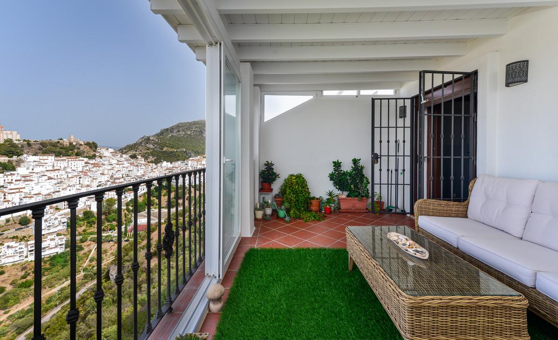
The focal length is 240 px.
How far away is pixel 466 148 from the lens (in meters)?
3.89

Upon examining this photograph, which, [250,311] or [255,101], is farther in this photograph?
[255,101]

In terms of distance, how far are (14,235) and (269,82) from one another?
372 centimetres

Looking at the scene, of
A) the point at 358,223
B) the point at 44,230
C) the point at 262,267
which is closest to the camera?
the point at 44,230

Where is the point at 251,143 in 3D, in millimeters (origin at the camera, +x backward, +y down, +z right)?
(-3354, -368, -384)

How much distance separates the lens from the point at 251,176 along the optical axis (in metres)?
3.38

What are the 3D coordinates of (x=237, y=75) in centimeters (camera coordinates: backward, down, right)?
(-286, -114, -50)

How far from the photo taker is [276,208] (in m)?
4.45

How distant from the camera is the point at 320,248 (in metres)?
2.81

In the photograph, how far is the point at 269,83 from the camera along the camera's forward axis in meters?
4.07

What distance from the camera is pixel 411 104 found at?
4.21m

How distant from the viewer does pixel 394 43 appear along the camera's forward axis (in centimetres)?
296

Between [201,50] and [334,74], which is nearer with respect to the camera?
[201,50]

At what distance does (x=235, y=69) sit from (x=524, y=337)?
3.04m

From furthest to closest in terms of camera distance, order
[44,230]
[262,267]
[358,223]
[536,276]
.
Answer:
1. [358,223]
2. [262,267]
3. [536,276]
4. [44,230]

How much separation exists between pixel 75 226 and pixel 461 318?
1.75 metres

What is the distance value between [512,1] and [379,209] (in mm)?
3208

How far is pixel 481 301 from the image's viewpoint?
114 cm

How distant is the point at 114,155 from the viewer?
3.90 feet

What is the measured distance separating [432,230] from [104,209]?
2686 millimetres

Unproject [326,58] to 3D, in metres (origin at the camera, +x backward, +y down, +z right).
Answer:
(-3.01, -1.41, 0.60)

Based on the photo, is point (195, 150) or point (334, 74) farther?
point (334, 74)

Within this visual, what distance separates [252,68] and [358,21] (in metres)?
1.56
